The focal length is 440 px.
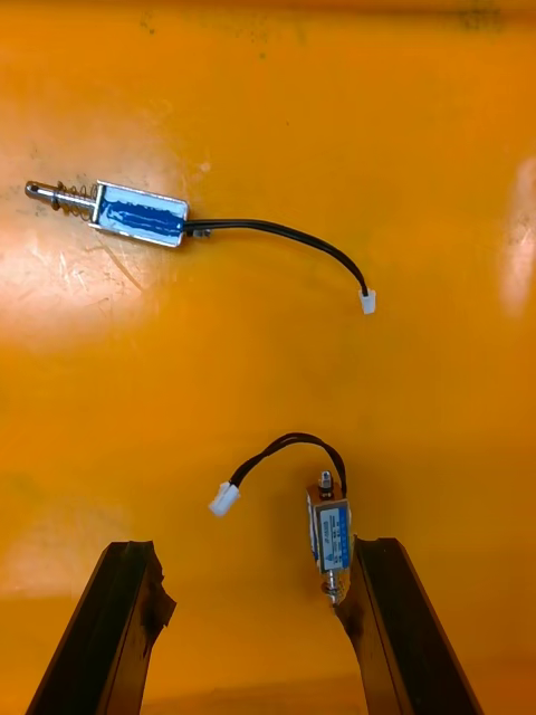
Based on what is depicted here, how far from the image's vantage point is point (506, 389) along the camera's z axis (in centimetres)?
18.1

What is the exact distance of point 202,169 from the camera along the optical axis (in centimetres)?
15.6

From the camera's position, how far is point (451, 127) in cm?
16.4

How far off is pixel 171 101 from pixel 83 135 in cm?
3.3

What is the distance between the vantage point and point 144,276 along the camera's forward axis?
15.9 centimetres

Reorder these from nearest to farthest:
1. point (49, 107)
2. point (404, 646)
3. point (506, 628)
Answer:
point (404, 646) < point (49, 107) < point (506, 628)

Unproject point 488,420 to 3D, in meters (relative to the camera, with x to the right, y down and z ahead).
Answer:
(0.097, 0.031, 0.182)

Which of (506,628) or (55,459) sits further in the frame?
(506,628)

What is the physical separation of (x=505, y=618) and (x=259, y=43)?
0.26 metres

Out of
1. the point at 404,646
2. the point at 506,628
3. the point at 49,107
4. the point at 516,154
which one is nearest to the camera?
the point at 404,646

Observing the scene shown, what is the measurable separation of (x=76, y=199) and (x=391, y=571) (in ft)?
0.47

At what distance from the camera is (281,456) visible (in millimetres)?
174

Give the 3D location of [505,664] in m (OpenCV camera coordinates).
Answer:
(0.114, 0.146, 0.199)

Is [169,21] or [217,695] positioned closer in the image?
[169,21]

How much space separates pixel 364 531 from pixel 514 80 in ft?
0.61

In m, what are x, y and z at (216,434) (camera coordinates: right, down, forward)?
(-0.016, 0.034, 0.170)

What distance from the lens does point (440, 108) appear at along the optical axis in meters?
0.16

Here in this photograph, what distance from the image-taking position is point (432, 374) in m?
0.18

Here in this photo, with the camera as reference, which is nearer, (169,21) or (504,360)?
(169,21)

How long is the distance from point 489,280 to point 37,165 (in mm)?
174

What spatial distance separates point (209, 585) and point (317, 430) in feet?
0.26

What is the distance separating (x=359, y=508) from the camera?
18.1 centimetres

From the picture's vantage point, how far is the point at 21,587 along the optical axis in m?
0.17
